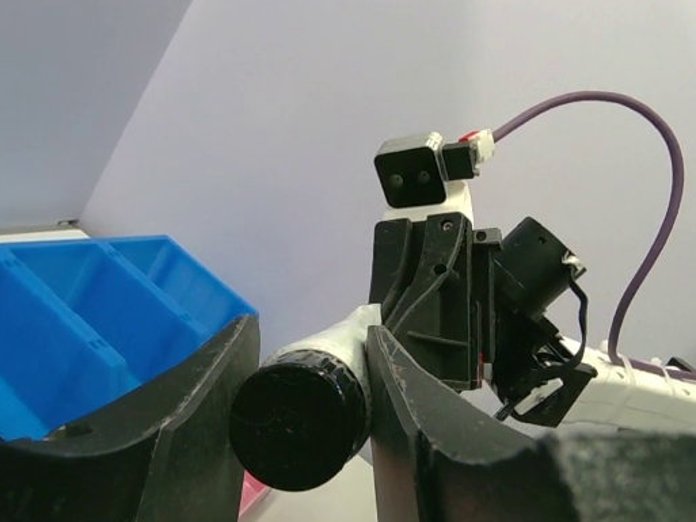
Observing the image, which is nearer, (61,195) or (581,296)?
(581,296)

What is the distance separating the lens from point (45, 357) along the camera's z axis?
0.526 metres

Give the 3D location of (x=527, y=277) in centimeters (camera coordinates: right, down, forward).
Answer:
(12.4, 1.1, 37.4)

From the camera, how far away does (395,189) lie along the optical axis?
0.350 meters

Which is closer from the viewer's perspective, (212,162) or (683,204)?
(683,204)

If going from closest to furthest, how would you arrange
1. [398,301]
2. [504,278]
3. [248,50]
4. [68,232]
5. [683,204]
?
1. [398,301]
2. [504,278]
3. [683,204]
4. [248,50]
5. [68,232]

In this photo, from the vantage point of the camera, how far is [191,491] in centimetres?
7.1

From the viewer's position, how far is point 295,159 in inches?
33.91

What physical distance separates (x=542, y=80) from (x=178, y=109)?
0.578m

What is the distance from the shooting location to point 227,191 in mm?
897

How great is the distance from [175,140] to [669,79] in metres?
0.748

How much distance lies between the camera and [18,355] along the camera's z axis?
1.765 ft

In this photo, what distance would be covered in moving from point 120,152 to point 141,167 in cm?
5.2

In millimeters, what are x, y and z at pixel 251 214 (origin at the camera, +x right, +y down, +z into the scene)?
(-162, -77, 891)

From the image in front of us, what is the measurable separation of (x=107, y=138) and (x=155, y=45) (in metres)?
0.179

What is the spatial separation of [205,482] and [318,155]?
0.800 m

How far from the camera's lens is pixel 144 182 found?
0.934 metres

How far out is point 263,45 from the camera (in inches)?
33.48

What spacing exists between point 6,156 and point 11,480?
0.860 metres

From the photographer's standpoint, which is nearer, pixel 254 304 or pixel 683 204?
pixel 683 204

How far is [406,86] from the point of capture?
806 millimetres

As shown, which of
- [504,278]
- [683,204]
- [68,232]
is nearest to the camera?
[504,278]

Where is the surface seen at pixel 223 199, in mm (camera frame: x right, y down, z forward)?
(-212, -103, 901)
